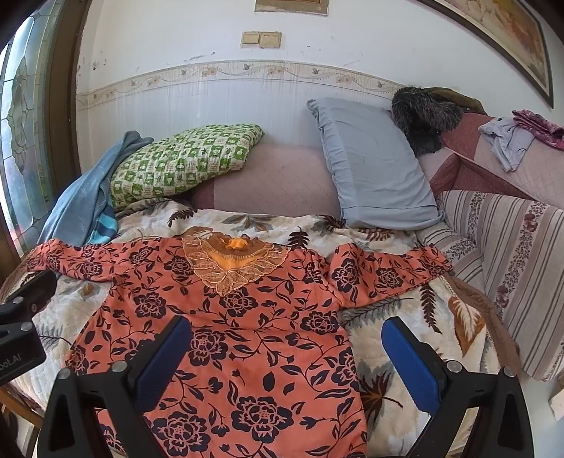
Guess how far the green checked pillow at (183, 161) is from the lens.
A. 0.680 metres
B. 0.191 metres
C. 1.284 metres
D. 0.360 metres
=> A
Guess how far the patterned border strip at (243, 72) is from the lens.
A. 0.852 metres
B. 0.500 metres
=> A
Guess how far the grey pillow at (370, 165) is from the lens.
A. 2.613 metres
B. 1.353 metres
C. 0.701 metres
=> C
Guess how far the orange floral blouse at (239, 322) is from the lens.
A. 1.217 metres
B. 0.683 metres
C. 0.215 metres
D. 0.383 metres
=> D
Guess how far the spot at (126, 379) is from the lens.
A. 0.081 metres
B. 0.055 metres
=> B
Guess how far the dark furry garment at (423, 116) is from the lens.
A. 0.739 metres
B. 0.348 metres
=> A
